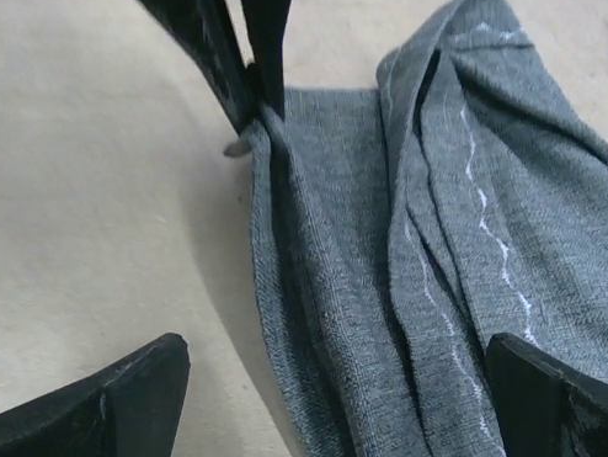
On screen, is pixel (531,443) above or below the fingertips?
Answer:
Below
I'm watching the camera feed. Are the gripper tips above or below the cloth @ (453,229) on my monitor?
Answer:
Below
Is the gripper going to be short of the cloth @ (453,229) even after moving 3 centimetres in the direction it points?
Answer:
Yes
